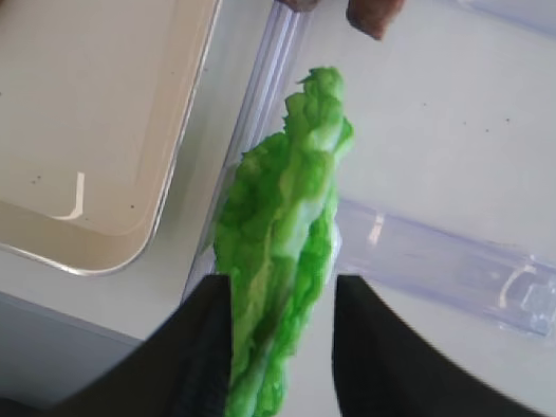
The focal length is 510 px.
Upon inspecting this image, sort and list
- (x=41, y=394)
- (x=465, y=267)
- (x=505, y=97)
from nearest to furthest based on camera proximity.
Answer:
(x=505, y=97), (x=465, y=267), (x=41, y=394)

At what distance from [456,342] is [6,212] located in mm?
223

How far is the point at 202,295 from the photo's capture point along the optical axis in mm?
105

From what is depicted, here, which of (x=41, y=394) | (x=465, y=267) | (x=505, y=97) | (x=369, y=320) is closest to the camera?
(x=369, y=320)

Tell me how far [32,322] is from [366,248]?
0.394 meters

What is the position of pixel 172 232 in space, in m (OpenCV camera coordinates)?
(-0.051, 0.011, 0.249)

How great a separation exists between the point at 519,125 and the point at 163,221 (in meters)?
0.167

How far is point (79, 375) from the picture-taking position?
516 millimetres

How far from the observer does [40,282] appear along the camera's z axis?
10.26 inches

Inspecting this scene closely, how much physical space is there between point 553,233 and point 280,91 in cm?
13.9

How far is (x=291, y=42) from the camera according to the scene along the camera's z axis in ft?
0.735

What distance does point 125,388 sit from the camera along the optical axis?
0.072m

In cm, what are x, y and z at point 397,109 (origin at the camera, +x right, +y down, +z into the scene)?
(5.3, -4.4, 22.7)

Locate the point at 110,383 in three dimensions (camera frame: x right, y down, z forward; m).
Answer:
(-0.024, 0.025, 0.074)

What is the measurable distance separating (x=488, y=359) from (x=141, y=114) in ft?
0.663

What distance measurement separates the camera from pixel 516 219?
234 mm

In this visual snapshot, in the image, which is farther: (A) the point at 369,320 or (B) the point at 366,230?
(B) the point at 366,230

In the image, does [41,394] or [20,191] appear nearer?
[20,191]

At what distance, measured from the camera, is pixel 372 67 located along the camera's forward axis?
22.3cm

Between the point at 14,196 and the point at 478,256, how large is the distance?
8.69 inches

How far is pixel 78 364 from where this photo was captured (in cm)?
51.4

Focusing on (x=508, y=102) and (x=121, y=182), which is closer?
(x=508, y=102)

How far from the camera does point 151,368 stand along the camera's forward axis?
0.257ft
